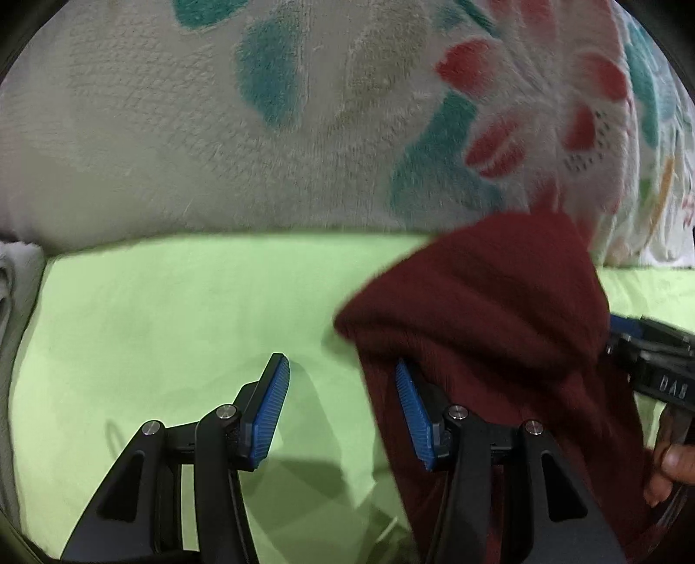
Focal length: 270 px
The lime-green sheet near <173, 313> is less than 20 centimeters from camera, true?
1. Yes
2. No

1.

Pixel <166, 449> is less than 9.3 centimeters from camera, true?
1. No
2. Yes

2.

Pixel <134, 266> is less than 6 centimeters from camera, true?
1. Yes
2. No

2.

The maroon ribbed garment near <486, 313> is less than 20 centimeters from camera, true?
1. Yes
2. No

1.

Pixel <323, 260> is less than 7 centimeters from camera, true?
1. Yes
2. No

2.

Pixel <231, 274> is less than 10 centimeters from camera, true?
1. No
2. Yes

1.

